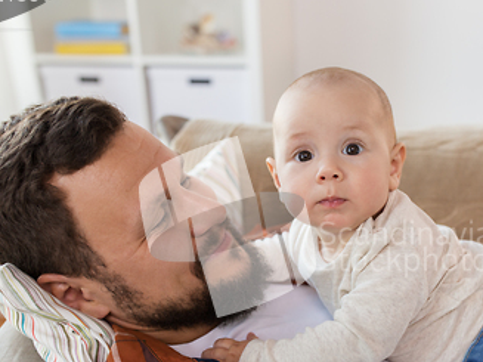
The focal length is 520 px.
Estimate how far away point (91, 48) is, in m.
2.346
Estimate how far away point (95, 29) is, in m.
2.338
